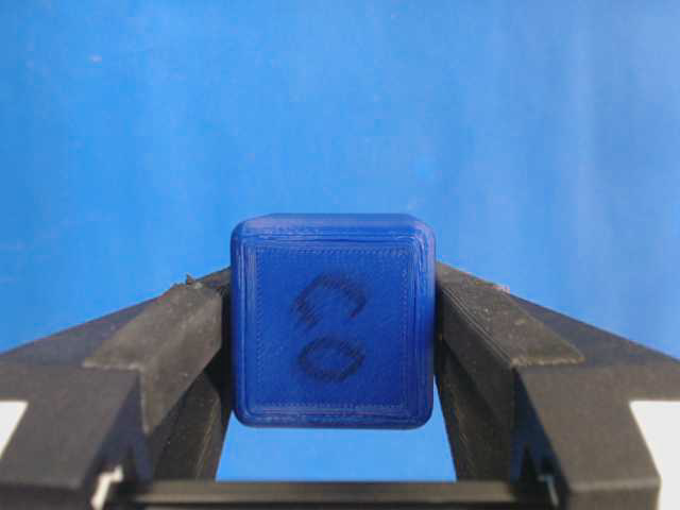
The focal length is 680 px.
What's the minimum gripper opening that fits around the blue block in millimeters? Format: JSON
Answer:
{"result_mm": 38}
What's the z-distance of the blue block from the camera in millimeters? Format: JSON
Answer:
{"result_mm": 128}
